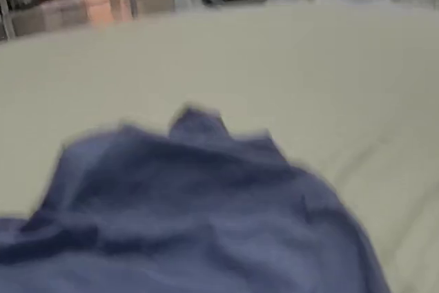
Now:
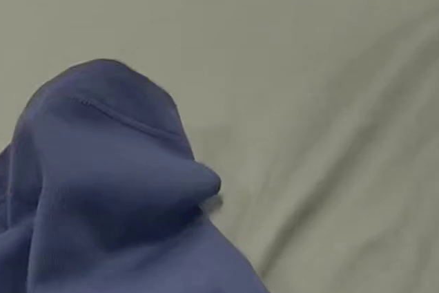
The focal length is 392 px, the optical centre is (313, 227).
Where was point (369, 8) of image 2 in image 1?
[320, 140]
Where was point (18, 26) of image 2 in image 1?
[79, 133]
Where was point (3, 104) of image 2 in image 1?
hidden
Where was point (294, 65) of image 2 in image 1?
hidden
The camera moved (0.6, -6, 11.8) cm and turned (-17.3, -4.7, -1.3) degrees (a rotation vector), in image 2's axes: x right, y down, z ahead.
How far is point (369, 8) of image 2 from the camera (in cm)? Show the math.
Match in image 1: (320, 140)
Lens distortion: too large to triangulate
Estimated depth: about 19.4 cm
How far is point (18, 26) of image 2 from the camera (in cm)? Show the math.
Match in image 1: (79, 133)
Lens distortion: too large to triangulate
Estimated depth: about 21.4 cm
